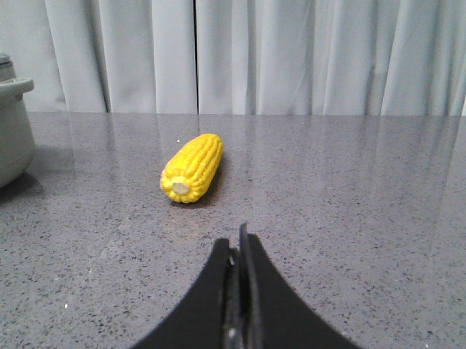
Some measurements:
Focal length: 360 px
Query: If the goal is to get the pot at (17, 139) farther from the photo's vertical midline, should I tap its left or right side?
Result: right
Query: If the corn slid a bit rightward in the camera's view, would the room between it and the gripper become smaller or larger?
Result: smaller
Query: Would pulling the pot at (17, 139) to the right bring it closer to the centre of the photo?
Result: yes
